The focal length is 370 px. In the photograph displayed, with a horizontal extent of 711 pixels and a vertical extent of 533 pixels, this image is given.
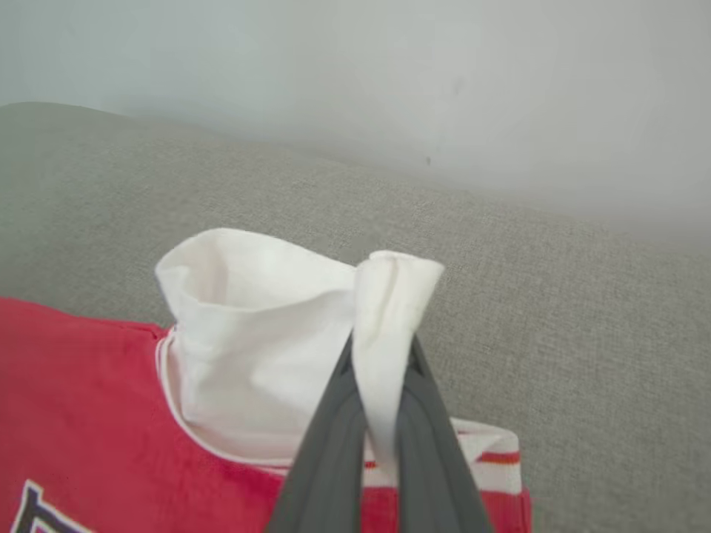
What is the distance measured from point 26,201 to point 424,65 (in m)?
0.39

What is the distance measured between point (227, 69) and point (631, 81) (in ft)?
1.51

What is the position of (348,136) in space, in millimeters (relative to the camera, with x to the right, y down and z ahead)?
(-9, -170, 477)

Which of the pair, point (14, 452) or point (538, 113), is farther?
point (538, 113)

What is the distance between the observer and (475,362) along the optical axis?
184 millimetres

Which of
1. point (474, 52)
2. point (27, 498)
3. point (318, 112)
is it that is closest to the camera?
point (27, 498)

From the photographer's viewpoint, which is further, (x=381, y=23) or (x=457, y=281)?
(x=381, y=23)

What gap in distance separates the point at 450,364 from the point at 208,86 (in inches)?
21.09

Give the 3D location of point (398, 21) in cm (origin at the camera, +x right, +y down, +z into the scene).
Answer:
(3.9, -22.7, 33.0)

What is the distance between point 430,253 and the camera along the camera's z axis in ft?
0.76

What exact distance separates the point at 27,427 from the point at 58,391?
0.070ft

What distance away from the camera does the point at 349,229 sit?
0.822ft

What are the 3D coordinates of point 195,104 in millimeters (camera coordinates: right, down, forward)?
(-247, -251, 579)

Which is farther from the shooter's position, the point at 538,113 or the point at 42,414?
the point at 538,113

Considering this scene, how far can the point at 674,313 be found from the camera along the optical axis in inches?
7.35

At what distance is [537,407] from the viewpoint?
0.17 metres

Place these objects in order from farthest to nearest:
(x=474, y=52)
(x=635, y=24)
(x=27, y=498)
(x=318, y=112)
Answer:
(x=318, y=112), (x=474, y=52), (x=635, y=24), (x=27, y=498)

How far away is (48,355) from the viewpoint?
20.5 centimetres

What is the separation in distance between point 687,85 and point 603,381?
9.87 inches

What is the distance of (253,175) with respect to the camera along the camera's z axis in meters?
0.30

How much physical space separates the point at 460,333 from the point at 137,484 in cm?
16.6

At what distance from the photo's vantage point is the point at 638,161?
31.4 cm

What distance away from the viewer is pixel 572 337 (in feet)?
0.61
